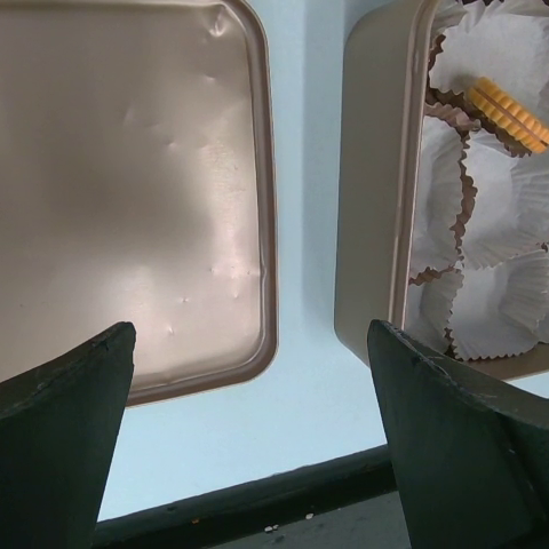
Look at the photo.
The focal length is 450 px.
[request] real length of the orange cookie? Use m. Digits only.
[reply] 0.046
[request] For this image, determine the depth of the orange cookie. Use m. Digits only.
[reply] 0.213
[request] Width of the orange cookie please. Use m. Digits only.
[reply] 0.014
